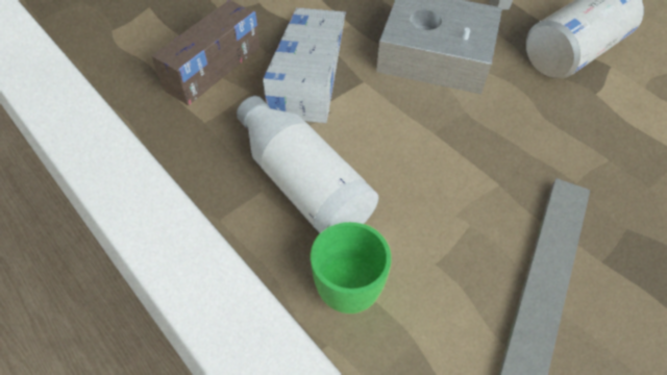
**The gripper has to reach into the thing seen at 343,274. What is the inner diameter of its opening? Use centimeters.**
roughly 5.4 centimeters

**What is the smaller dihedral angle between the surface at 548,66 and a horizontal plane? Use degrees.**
roughly 90°

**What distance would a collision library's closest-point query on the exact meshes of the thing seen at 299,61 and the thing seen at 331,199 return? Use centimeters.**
roughly 0.8 centimeters

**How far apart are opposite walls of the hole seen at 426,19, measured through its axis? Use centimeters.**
roughly 3.4 centimeters

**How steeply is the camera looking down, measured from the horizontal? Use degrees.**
roughly 55°

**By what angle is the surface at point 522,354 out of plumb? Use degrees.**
roughly 90°

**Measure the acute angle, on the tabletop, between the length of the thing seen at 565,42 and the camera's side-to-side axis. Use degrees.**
roughly 39°

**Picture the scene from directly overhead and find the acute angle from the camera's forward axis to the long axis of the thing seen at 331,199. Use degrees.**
roughly 39°

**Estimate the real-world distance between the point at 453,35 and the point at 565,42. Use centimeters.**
roughly 11.2 centimeters

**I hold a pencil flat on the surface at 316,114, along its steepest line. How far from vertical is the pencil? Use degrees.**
roughly 0°

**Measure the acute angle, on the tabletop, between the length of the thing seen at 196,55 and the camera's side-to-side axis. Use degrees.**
roughly 54°

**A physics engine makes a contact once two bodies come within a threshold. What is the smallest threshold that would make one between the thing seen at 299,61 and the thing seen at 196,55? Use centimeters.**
roughly 3.0 centimeters

